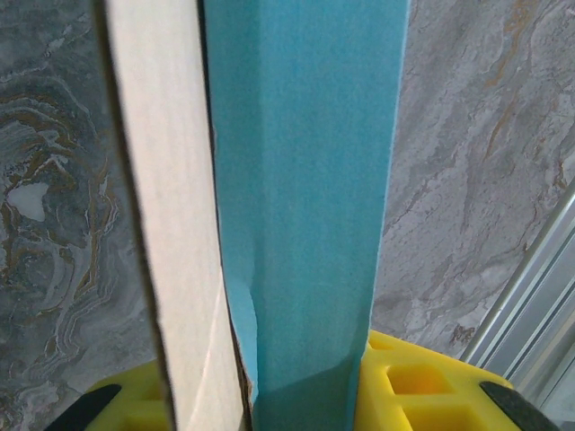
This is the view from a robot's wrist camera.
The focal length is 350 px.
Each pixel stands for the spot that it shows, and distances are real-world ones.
[request] Distance of the point at x=39, y=316 relative to the point at x=371, y=228?
[reply] In the real scene, the point at x=371, y=228 and the point at x=39, y=316 are separated by 22.2 cm, point to point.
[request] Going by depth from the camera, is the point at x=473, y=198 the nearer one relative to the point at x=502, y=350?
[reply] yes
[request] Would the point at x=39, y=316 be more than 30 cm from the camera in this shot?
[reply] no
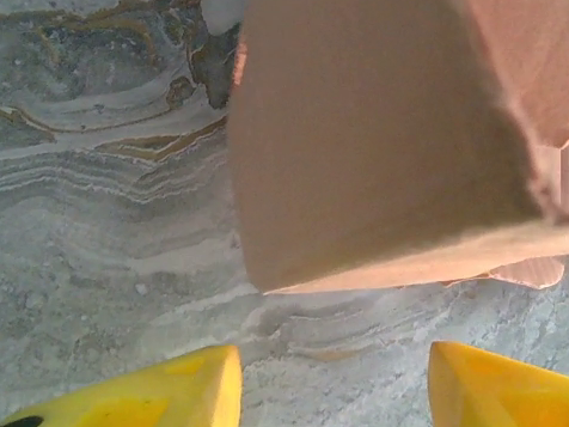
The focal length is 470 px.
[request] Distance of the point at x=378, y=306 relative to the point at x=68, y=425?
[reply] In the real scene, the point at x=68, y=425 and the point at x=378, y=306 are separated by 10.3 cm, point to point.
[request] Going by depth from the camera, is the point at x=378, y=306 the nearer one relative to the point at x=127, y=297?
[reply] no
[request] Would the point at x=151, y=315 be more than 26 cm from the camera in this shot?
[reply] no
